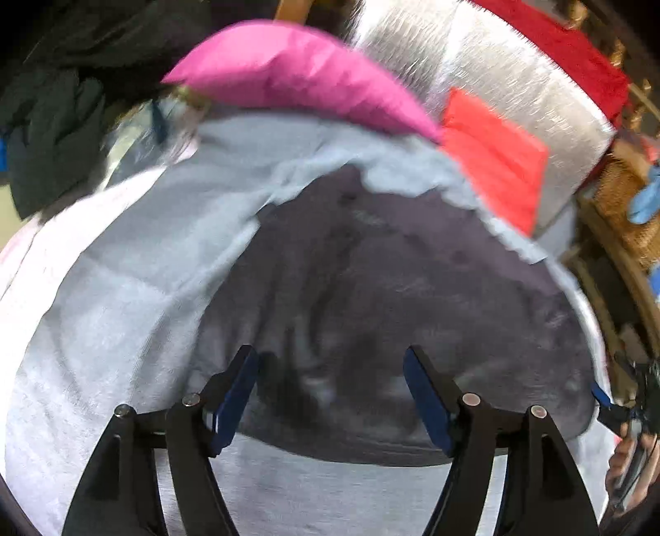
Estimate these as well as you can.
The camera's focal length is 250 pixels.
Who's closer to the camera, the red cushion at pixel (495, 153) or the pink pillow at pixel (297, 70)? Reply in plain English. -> Between the red cushion at pixel (495, 153) and the pink pillow at pixel (297, 70), the one closer to the camera is the pink pillow.
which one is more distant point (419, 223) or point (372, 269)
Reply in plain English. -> From the camera's viewpoint, the farther of point (419, 223) and point (372, 269) is point (419, 223).
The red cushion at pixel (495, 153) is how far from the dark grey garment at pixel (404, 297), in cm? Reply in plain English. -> The dark grey garment at pixel (404, 297) and the red cushion at pixel (495, 153) are 63.1 cm apart.
